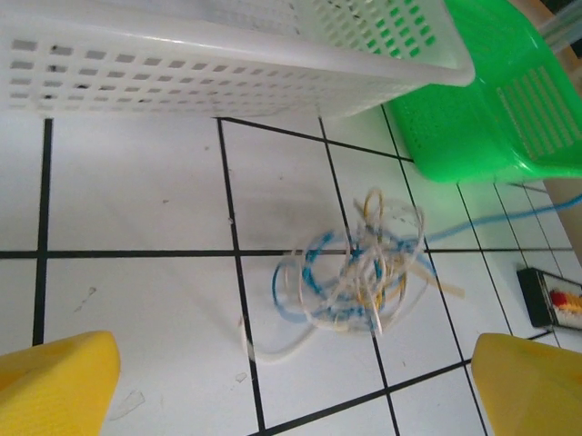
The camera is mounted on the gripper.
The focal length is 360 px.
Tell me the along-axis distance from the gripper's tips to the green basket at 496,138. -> 21.6 cm
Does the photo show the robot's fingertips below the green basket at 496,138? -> Yes
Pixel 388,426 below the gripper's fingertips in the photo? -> Yes
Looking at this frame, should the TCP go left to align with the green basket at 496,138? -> No
